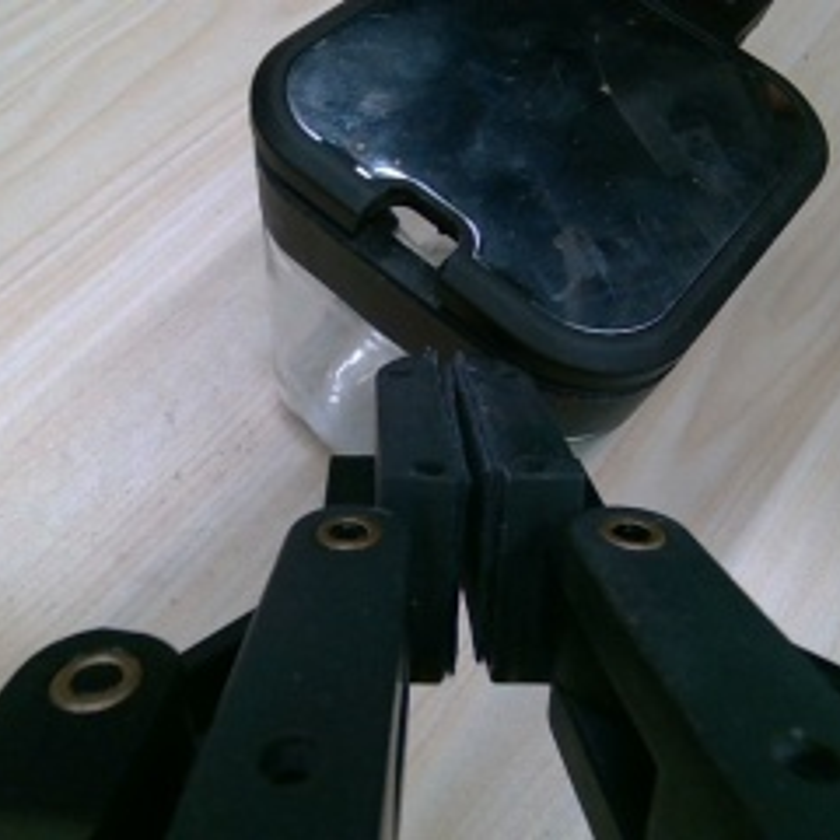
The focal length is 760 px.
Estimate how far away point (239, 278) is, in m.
0.200
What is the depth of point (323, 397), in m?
0.158
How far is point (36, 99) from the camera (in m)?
0.218
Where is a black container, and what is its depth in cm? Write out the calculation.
Pixel: (572, 131)
Edges: (269, 228), (800, 203)
Apparent size = √((800 − 269)² + (228 − 203)²) = 532 px
True size ≈ 8.0 cm
Depth = focal length × true size / apparent size = 760 × 8.0 / 532 = 11.4 cm
